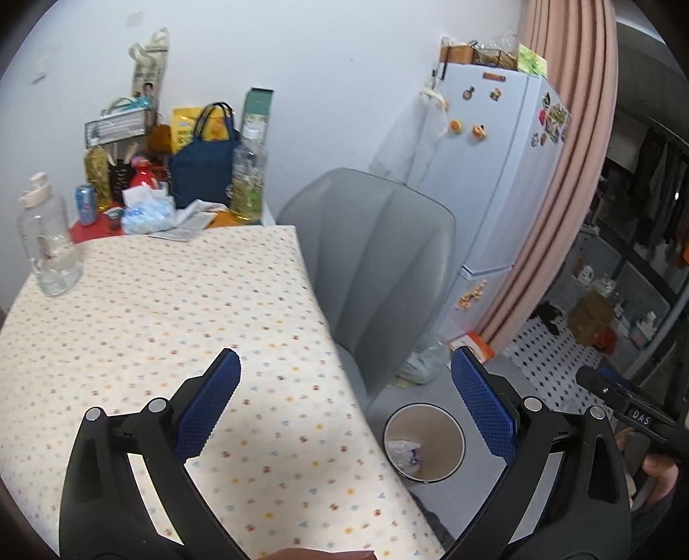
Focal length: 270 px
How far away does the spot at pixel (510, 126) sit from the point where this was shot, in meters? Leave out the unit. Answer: 0.705
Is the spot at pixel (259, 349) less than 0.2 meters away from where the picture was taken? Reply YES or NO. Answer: NO
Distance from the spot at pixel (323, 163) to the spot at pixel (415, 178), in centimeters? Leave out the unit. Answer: 43.5
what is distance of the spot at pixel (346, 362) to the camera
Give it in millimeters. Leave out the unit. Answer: 716
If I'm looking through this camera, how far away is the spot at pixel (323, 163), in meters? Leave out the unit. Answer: 1.060
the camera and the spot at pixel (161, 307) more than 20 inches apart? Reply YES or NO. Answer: NO
